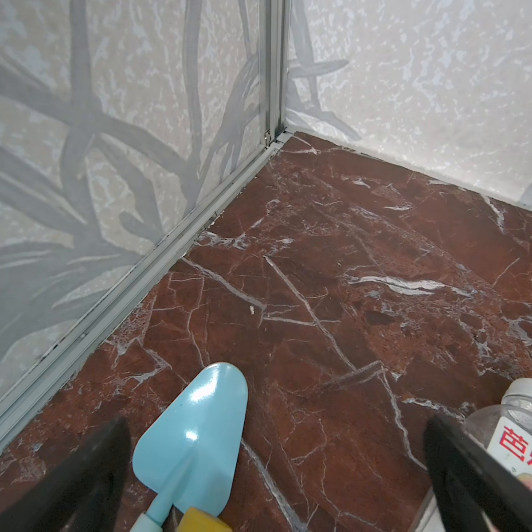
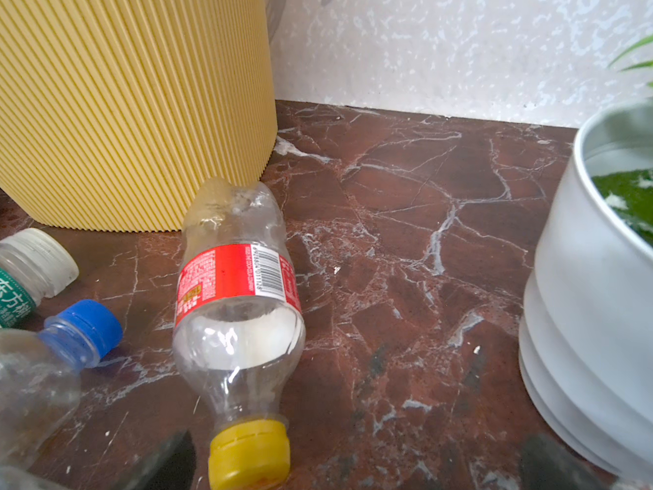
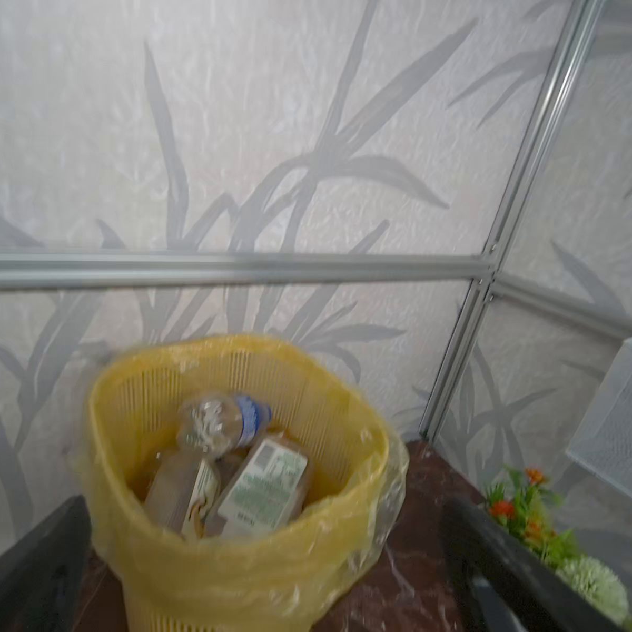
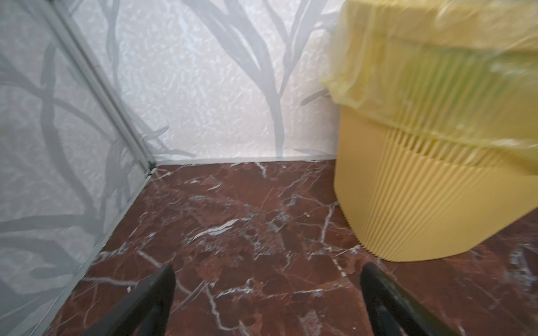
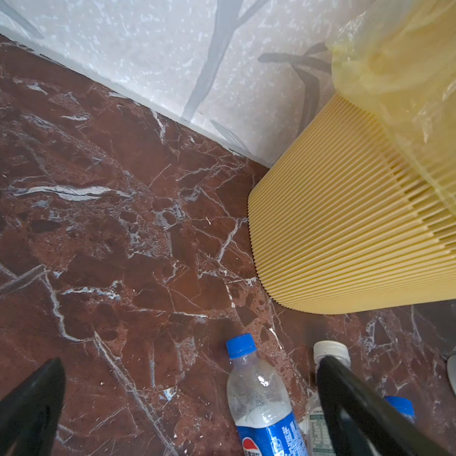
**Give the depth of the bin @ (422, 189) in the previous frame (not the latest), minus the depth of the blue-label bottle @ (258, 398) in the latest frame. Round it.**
-5 centimetres

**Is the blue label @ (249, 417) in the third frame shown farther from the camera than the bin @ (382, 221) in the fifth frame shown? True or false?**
true

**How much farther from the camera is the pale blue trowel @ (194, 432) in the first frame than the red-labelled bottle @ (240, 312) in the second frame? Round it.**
7 centimetres

